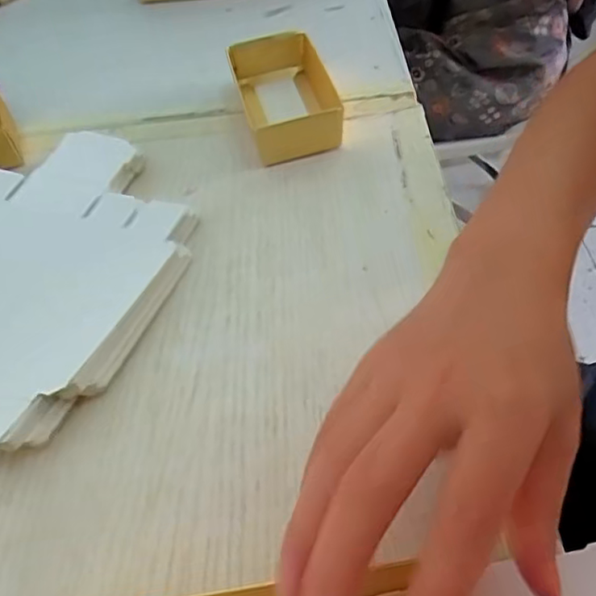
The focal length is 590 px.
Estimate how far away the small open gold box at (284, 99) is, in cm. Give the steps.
Edges: (270, 35), (307, 157)
Real span ~ 9.3 cm
Span in the image = sqrt((307 - 270)**2 + (157 - 35)**2) = 127 px
Depth = focal length * real span / span in the image = 590 * 9.3 / 127 = 43.2 cm
